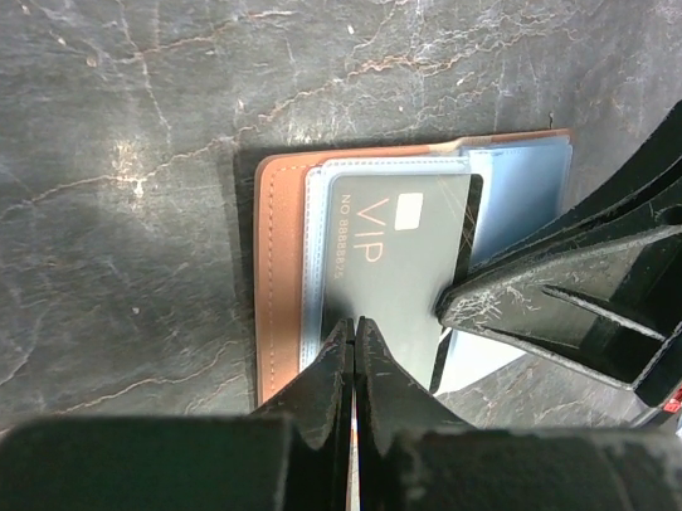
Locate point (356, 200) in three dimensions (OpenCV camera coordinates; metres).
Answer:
(0.004, -0.015, 0.137)

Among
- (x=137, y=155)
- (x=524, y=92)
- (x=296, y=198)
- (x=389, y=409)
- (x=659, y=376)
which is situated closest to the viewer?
(x=389, y=409)

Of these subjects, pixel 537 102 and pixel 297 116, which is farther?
pixel 537 102

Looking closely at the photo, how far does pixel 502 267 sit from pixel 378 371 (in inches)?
3.34

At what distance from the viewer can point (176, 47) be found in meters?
0.109

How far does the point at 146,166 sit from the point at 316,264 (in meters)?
0.050

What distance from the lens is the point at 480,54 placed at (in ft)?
0.563

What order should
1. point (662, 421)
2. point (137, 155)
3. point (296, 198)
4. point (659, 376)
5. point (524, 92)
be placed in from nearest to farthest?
point (137, 155) → point (296, 198) → point (659, 376) → point (524, 92) → point (662, 421)

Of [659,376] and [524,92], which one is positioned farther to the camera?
[524,92]

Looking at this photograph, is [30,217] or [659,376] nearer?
[30,217]

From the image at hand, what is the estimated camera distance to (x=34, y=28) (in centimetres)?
9.3

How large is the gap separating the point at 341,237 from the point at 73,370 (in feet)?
0.240

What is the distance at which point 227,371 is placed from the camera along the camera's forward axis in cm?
13.9

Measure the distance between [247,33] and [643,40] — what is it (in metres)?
0.227

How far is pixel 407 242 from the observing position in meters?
0.152

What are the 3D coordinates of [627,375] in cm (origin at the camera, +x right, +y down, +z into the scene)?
(10.6, 4.5, 17.7)

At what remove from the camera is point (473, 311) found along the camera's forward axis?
167mm

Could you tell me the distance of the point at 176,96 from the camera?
0.112 m

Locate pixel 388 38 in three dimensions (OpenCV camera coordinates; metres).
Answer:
(0.014, -0.063, 0.145)

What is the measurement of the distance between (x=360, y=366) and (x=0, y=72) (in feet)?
0.289

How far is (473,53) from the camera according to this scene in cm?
16.9

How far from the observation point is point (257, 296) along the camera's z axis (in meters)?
0.135

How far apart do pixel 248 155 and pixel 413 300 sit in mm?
71
